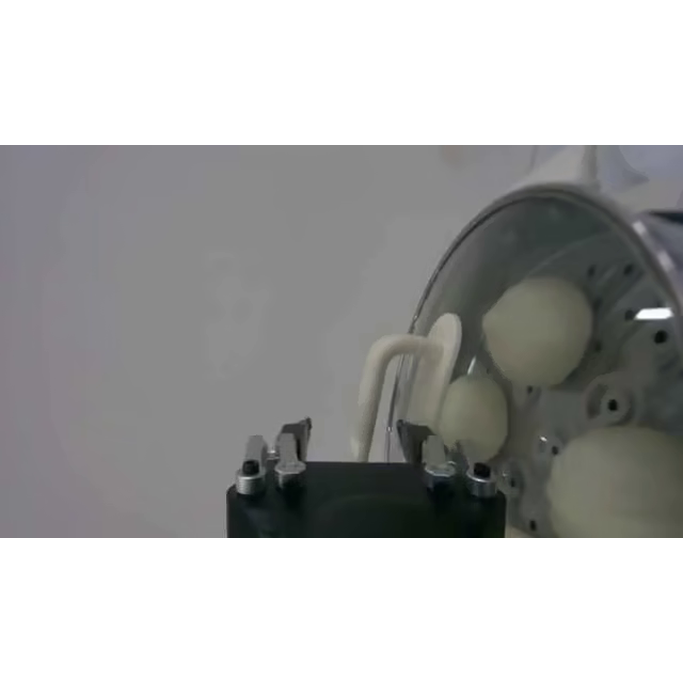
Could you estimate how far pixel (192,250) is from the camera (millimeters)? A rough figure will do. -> Approx. 528 mm.
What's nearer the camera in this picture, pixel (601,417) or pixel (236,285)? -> Pixel (601,417).
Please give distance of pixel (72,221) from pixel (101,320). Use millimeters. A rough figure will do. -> Approx. 148 mm.
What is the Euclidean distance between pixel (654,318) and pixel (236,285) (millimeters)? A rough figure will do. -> Approx. 485 mm.
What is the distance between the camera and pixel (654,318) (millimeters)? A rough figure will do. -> Approx. 193 mm.
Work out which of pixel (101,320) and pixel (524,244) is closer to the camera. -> Pixel (524,244).
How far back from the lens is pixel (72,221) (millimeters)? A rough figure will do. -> Approx. 505 mm.
